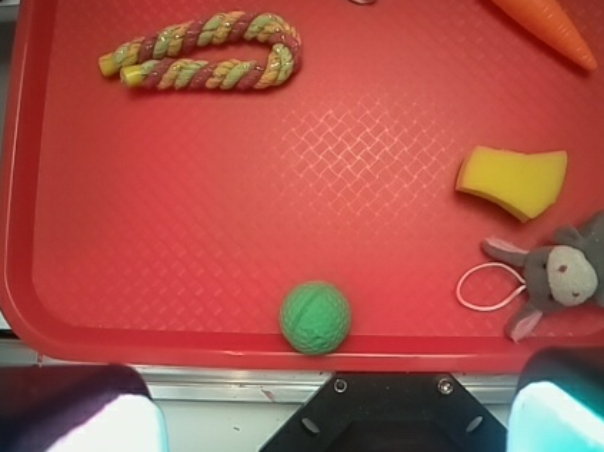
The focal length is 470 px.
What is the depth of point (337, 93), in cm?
32.9
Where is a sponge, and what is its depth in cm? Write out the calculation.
Position in the image: (520, 181)
Opposite edges: (457, 182), (560, 187)
Size in the image = √((560 - 457)² + (187 - 182)²) = 103 px
Real size ≈ 6.3 cm
Distance from the camera = focal length · real size / size in the image = 470 · 6.3 / 103 = 28.7 cm
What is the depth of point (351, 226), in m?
0.32
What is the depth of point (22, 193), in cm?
31.8
